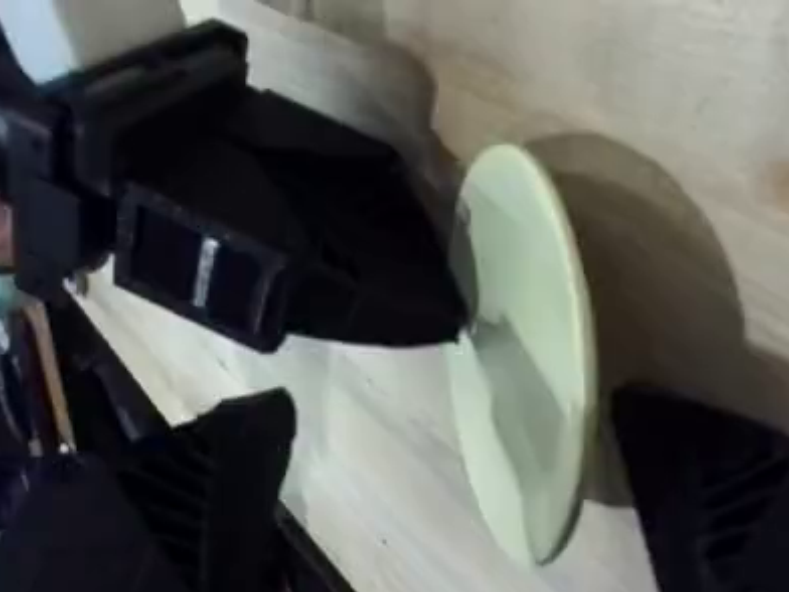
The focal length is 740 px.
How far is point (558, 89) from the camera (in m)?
0.198
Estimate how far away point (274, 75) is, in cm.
31.3
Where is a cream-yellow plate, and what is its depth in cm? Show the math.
Location: (522, 359)
Edge pixels: (500, 148), (543, 562)
Size in the image = √((543 - 500)² + (562 - 148)²) = 416 px
Physical size ≈ 10.4 cm
Depth = focal length · physical size / size in the image = 740 · 10.4 / 416 = 18.5 cm
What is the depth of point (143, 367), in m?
0.638
